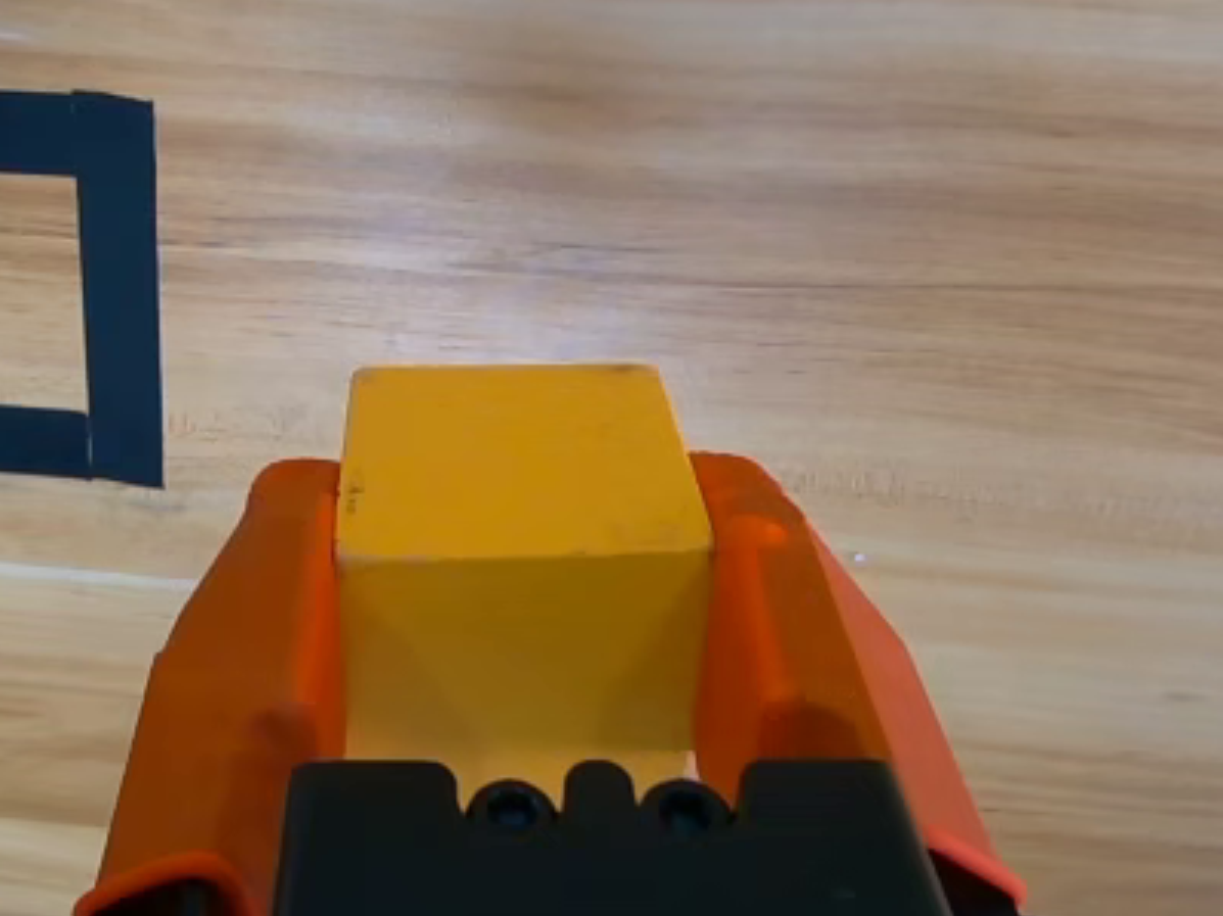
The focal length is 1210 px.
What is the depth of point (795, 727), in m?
0.101
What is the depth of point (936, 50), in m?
0.269
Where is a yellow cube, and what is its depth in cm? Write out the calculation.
Location: (528, 546)
Opposite edges: (342, 584), (709, 579)
Size in pixels = √((709 − 342)² + (584 − 579)²) = 367 px
Physical size ≈ 3.9 cm
Depth = focal length × physical size ÷ size in pixels = 1210 × 3.9 ÷ 367 = 12.9 cm
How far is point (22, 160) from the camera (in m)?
0.293
